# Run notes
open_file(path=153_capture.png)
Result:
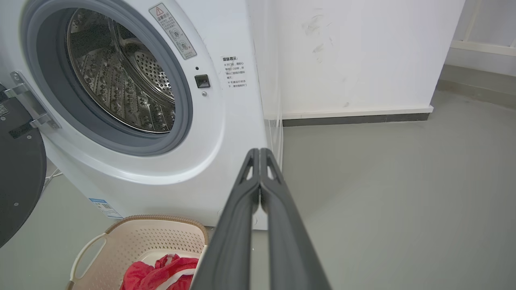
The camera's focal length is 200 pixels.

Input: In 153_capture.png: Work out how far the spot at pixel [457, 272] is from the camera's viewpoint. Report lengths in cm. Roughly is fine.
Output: roughly 44 cm
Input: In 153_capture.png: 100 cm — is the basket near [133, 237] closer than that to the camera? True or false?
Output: true
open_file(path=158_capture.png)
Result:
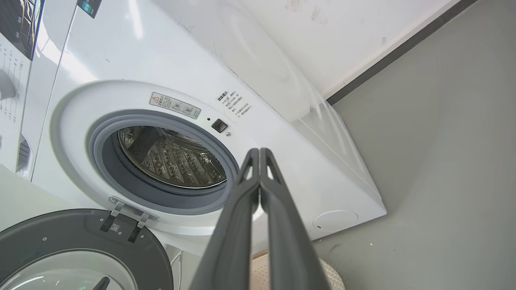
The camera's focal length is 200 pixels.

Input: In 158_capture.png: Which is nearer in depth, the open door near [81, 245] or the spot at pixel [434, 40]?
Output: the open door near [81, 245]
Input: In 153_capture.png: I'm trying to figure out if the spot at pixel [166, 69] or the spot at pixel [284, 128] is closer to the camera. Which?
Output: the spot at pixel [166, 69]
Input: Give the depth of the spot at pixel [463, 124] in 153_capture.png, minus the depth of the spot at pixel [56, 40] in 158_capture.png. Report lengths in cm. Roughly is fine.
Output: 57 cm
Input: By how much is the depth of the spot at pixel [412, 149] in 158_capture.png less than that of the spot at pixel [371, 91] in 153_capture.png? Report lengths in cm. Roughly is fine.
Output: 31 cm
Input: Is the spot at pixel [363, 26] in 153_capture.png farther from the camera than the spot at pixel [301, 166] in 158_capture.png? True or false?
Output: true
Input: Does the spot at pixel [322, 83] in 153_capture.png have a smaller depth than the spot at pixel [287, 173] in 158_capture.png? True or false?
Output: false
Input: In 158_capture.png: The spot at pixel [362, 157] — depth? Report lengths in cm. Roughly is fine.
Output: roughly 68 cm
